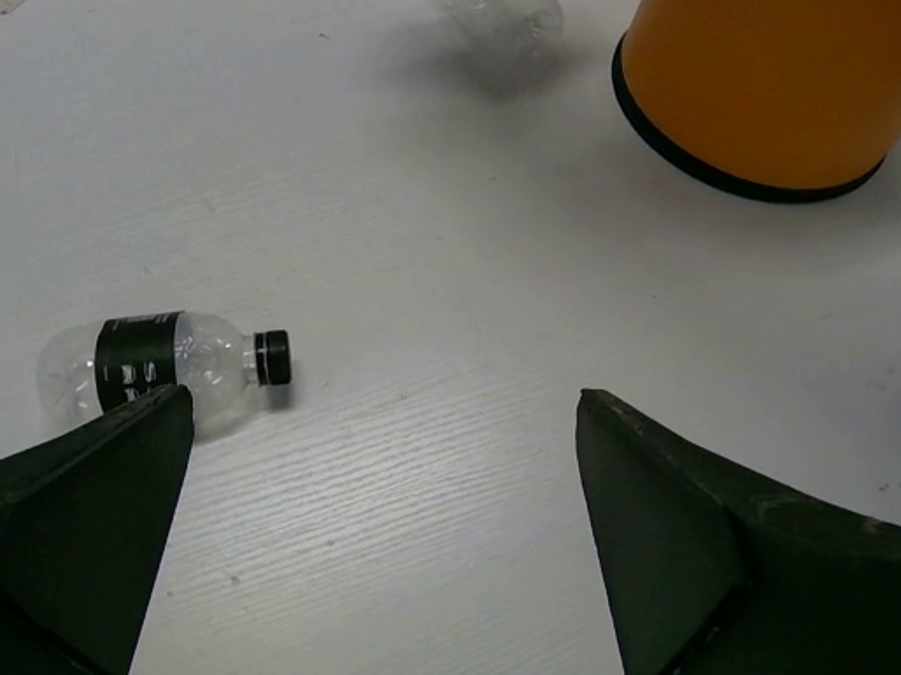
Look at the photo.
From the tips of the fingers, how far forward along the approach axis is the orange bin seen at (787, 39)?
325mm
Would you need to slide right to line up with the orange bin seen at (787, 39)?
yes
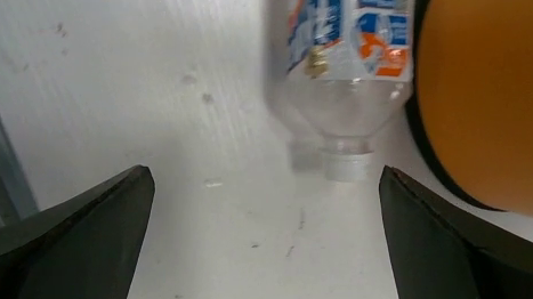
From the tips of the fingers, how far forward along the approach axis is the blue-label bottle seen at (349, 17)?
109mm
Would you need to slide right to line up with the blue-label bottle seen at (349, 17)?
yes
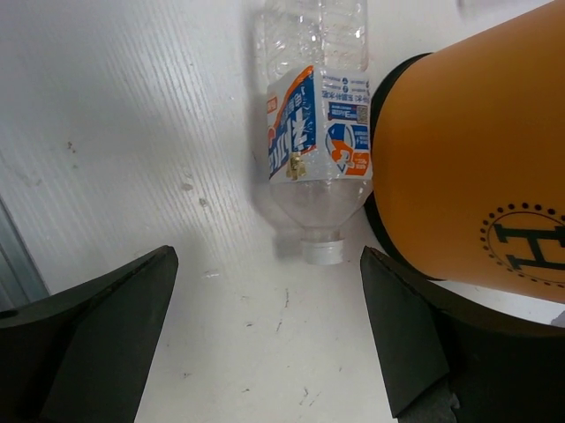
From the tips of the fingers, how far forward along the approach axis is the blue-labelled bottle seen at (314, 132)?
95mm
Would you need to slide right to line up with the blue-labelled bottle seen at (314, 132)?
yes
